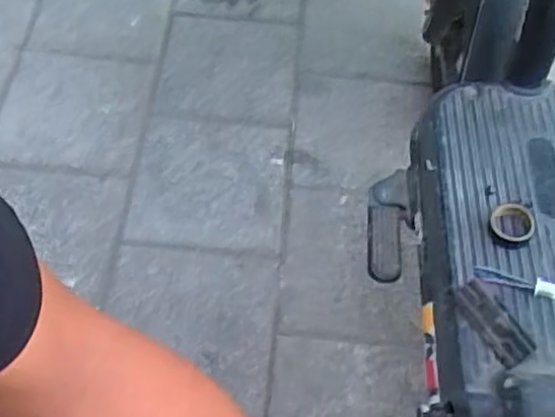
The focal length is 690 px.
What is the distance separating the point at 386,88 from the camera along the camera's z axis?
3.534ft

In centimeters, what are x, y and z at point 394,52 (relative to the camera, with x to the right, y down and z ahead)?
(18.1, -24.3, 107.2)

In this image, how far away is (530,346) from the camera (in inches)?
23.83

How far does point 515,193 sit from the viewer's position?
0.703 meters

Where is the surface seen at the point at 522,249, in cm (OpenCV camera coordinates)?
(23.2, 3.8, 65.9)

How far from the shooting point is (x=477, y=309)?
0.615 m

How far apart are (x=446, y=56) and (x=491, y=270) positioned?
468 millimetres

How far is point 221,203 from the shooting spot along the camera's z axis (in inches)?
39.00

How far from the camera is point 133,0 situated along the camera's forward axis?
0.993m

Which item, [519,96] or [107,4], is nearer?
[519,96]

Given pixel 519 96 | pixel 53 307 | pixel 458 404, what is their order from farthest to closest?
1. pixel 519 96
2. pixel 458 404
3. pixel 53 307

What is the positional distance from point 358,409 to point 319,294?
0.160 m

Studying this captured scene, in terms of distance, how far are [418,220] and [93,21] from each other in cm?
61.3

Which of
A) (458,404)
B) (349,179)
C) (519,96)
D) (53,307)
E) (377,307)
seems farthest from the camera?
(349,179)

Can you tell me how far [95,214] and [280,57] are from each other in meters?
0.368

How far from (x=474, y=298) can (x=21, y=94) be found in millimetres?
835

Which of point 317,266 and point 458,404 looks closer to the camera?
point 458,404

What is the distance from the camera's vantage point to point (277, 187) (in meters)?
1.004

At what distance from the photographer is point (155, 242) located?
0.979 meters

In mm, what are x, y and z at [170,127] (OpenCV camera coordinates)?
(-160, -122, 1036)

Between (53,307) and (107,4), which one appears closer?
(53,307)

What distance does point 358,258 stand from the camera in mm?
967

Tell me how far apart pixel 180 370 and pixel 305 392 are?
0.540m
